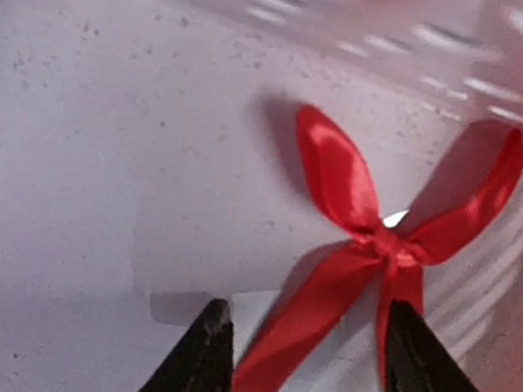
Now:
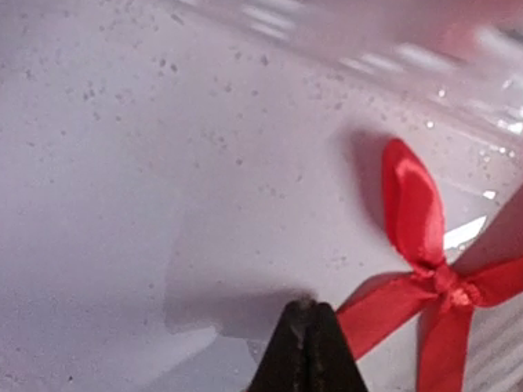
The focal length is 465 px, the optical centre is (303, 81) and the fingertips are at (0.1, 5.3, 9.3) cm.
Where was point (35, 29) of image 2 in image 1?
out of view
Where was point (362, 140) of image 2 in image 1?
[282, 99]
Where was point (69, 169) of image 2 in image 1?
[2, 138]
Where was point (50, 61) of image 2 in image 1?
out of view
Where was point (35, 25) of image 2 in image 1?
out of view
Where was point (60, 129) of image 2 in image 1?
out of view
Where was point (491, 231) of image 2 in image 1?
[428, 190]
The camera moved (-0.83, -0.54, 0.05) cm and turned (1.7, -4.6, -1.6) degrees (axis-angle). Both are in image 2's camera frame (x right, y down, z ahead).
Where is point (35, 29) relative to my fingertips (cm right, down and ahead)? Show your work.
In image 1: out of view, so can't triangulate
Depth by eye ≈ 8.5 cm
Right of the camera ≈ -5.6 cm
Down from the camera ≈ -1.1 cm
From the fingertips = (right, down, depth) - fingertips = (-5.6, -1.1, 8.5) - (0.1, 5.3, 9.3) = (-5.7, -6.4, -0.8) cm
Between the fingers? no
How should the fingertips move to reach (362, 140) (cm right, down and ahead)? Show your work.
In image 1: (282, 99)
Lens distortion: small
Without the rotation = (282, 99) rotated by (-1.7, 4.6, 1.6) degrees = (319, 113)
Disparity in x = 319 - 362 = -43 px
Pixels from centre = 319 - 303 = 16 px
Depth = (focal length * move right - pixels from centre * move ahead) / disparity = (465 * (-0.83) - 16 * 0.05) / (-43) = (-385.95 - 0.8) / (-43) = -386.75 / (-43) = 9.0 cm
Right of the camera = (x - centre x) * depth / focal length = (362 - 303) * 9.0 / 465 = 1.1 cm
Down from the camera = (y - centre y) * depth / focal length = (140 - 81) * 9.0 / 465 = 1.1 cm
From the fingertips = (right, down, depth) - fingertips = (1.1, 1.1, 9.0) - (0.1, 5.3, 9.3) = (1.0, -4.2, -0.3) cm
Between the fingers? no
